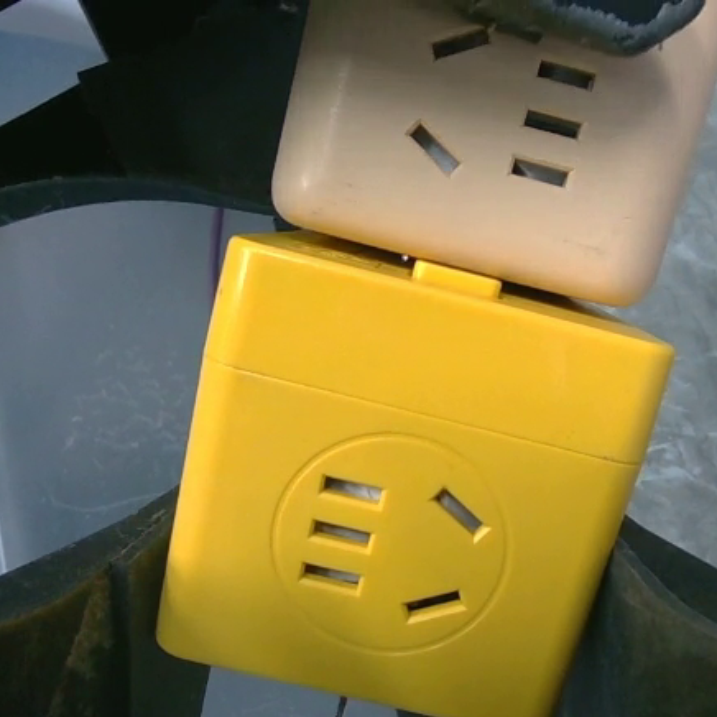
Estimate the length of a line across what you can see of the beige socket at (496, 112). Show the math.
Physical size ≈ 5.3 cm
Opposite edges: (298, 68), (691, 157)
Apparent size = √((691 − 298)² + (157 − 68)²) = 403 px
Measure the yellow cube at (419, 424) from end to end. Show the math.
Physical size ≈ 6.0 cm
Opposite edges: (352, 696), (458, 272)
Apparent size = √((458 − 352)² + (696 − 272)²) = 437 px
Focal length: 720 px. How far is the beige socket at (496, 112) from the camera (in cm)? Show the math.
Distance = focal length × physical size / apparent size = 720 × 5.3 / 403 = 9.5 cm
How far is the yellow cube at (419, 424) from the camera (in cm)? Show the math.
Distance = focal length × physical size / apparent size = 720 × 6.0 / 437 = 9.9 cm
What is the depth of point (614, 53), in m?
0.082
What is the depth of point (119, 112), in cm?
15.5
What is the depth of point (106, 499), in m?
0.547
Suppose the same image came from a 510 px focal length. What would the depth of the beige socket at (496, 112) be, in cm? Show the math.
Distance = focal length × physical size / apparent size = 510 × 5.3 / 403 = 6.7 cm
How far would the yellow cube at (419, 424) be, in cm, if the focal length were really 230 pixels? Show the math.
Distance = focal length × physical size / apparent size = 230 × 6.0 / 437 = 3.2 cm
